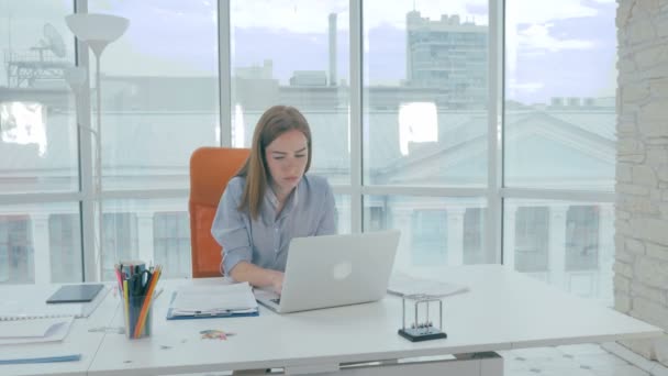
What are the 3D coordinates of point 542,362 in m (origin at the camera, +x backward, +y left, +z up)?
(-3.20, -1.01, -0.84)

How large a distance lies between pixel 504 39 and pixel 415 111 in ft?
2.37

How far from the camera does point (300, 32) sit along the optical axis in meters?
4.36

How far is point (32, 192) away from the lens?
4035 millimetres

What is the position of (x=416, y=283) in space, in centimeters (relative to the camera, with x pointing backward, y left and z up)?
(-203, -26, -29)

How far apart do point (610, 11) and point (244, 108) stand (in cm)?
226

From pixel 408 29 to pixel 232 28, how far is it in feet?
3.78

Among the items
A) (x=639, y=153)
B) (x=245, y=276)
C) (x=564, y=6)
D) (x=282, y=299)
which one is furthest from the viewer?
(x=564, y=6)

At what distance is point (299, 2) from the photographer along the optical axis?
4.33 meters

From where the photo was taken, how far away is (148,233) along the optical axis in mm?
4285

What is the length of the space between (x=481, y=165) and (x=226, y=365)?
10.6ft

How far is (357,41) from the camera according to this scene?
432 centimetres

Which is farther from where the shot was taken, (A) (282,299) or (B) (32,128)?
(B) (32,128)

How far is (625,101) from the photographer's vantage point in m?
3.31

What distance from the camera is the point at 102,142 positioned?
4148mm

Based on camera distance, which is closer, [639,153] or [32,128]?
[639,153]

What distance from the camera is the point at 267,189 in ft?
7.35

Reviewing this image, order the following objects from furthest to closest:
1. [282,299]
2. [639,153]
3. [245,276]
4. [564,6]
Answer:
[564,6] → [639,153] → [245,276] → [282,299]

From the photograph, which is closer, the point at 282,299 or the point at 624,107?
the point at 282,299

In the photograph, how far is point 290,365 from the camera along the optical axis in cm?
138

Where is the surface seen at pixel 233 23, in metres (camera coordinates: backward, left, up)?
(-4.24, 0.65, 1.05)

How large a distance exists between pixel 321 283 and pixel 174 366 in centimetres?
48

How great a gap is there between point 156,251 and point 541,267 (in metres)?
2.48
